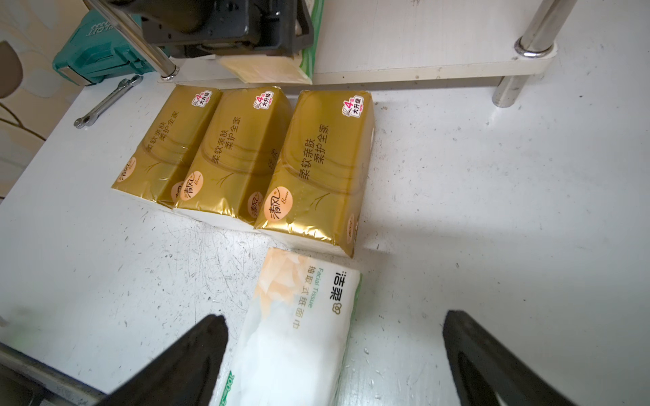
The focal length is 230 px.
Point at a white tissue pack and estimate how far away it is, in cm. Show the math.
Position in the image: (289, 350)
Edge pixels: (243, 325), (343, 353)
Apparent size = sqrt((343 - 243)**2 + (353 - 325)**2) = 104 px
Physical size ~ 8.8 cm
Distance from the camera = focal length * physical size / apparent size = 230 * 8.8 / 104 = 19.5 cm
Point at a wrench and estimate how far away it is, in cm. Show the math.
Position in the image: (127, 83)
Edge pixels: (77, 128), (138, 75)
Apparent size = sqrt((138 - 77)**2 + (128 - 75)**2) = 81 px
Physical size ~ 15.7 cm
Distance from the camera = focal length * physical size / apparent size = 230 * 15.7 / 81 = 44.6 cm
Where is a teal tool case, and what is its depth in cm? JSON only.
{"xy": [98, 55], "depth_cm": 45.4}
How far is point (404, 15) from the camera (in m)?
0.282
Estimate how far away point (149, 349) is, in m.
0.263
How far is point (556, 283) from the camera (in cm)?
20.3
